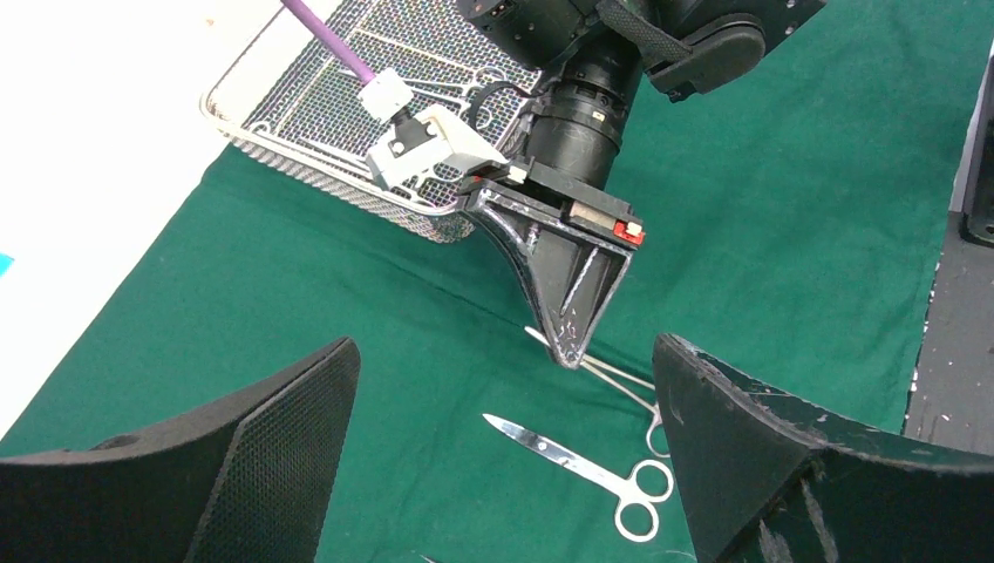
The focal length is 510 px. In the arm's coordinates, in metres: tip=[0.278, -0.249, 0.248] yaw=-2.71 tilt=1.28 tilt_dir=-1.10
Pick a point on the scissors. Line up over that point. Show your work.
Scissors: pixel (633, 497)
Spot straight below the gripper: (543, 437)
Gap right in the image ≈ 0.060 m
Gap up in the image ≈ -0.040 m
Image right, in the arm's axes = (cos(yaw), sin(yaw)) = (cos(-2.71), sin(-2.71)) = (-0.908, -0.418)
Image up, in the arm's axes = (-sin(yaw), cos(yaw)) = (0.418, -0.908)
Move = gap right × image right + gap up × image up = 0.060 × (-0.908, -0.418) + (-0.040) × (0.418, -0.908) = (-0.071, 0.011) m
Goal = tip + move = (0.278, -0.249) + (-0.071, 0.011) = (0.207, -0.238) m
Length of the move = √((-0.071)² + 0.011²) = 0.072 m
Lined up before moving (within 0.02 m)? 0.072 ≥ 0.02, so no
